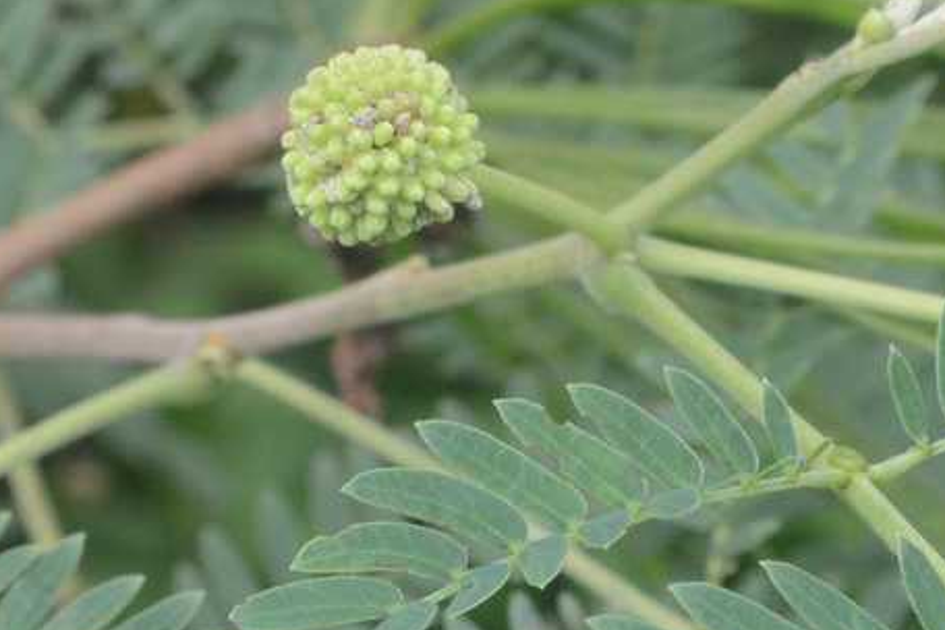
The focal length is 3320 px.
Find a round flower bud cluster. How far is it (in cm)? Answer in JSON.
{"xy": [380, 146], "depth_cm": 16.7}
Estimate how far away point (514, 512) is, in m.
0.169
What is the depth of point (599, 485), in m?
0.170
